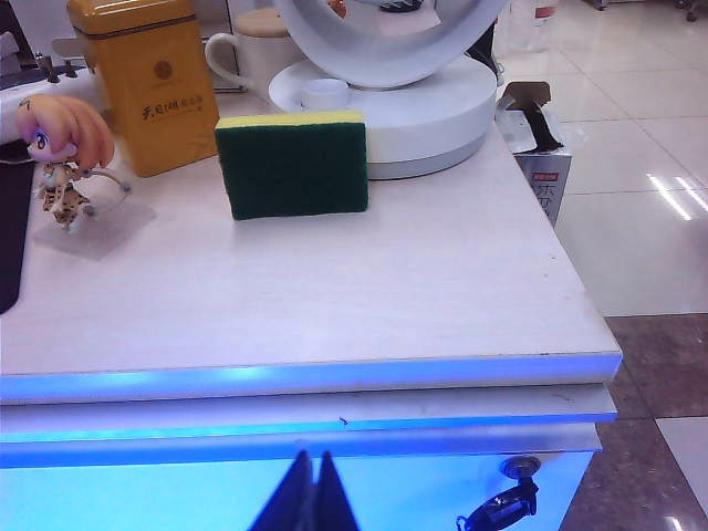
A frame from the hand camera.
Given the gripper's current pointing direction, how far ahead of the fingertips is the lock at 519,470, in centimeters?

12.8

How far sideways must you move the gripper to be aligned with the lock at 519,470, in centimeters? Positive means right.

9.9

